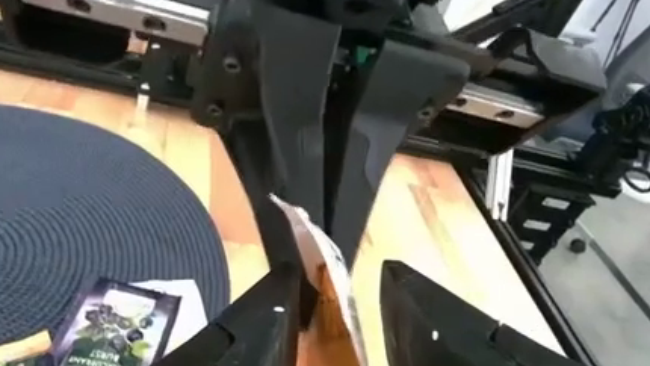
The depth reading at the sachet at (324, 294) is 4.2 inches.
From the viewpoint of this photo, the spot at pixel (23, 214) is 13.8 inches away.
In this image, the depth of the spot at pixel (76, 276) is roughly 12.9 inches.
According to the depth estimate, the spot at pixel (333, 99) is 6.1 inches from the camera.
